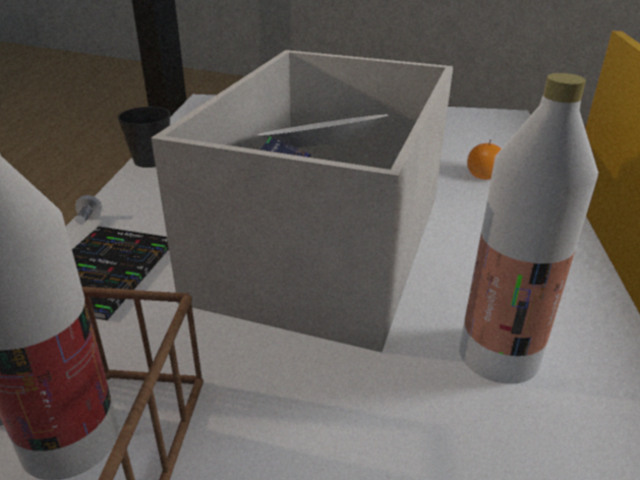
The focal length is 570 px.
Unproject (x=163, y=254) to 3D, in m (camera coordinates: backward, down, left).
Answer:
(-0.797, 0.021, 0.219)

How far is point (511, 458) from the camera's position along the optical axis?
1.725ft

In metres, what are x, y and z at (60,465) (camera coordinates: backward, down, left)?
(-0.492, 0.195, 0.224)

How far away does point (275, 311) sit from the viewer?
661mm

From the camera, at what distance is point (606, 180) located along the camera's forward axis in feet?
3.890

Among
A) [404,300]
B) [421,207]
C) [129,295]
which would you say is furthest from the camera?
[421,207]

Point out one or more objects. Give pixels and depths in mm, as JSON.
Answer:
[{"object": "bottle", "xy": [529, 237], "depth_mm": 508}, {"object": "plate", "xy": [325, 132], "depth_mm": 693}, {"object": "bolt", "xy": [88, 208], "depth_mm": 858}, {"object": "cup", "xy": [142, 132], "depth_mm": 990}]

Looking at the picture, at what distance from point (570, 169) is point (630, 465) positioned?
0.912 feet

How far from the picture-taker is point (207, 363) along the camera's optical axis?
2.045ft

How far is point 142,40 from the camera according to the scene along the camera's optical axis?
8.070ft

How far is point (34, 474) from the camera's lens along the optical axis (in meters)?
0.501

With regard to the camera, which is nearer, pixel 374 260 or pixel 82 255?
pixel 374 260

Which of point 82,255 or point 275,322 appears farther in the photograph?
point 82,255

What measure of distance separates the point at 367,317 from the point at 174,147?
272 millimetres

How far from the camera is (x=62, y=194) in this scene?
8.376ft

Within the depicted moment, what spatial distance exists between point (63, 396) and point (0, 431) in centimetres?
14.3

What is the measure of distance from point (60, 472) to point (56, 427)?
0.183ft

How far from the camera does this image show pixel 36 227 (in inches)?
15.61
